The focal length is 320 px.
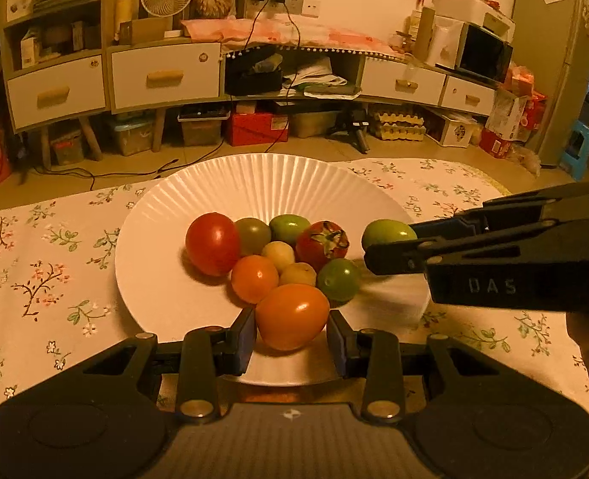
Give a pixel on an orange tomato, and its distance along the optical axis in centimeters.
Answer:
[293, 316], 12.0 centimeters

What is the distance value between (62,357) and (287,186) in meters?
0.190

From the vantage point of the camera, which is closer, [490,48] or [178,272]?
[178,272]

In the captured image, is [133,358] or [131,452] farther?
[133,358]

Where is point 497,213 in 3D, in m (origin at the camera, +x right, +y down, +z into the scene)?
(0.112, -0.015, 0.148)

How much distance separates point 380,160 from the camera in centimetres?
33.4

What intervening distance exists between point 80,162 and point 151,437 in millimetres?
1055

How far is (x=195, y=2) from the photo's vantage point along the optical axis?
769mm

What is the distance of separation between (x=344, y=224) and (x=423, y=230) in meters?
0.061

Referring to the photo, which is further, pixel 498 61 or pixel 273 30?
pixel 498 61

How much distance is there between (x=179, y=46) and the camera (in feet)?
2.295

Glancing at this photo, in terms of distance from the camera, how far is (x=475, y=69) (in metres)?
1.037

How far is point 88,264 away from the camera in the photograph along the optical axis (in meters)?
0.180

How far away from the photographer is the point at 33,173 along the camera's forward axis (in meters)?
0.765

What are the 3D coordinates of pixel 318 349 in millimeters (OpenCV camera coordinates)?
(11, 49, 134)

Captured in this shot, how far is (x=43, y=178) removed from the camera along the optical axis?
0.751 metres

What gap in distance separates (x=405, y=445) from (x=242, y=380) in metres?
0.076

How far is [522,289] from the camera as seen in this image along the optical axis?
87 millimetres
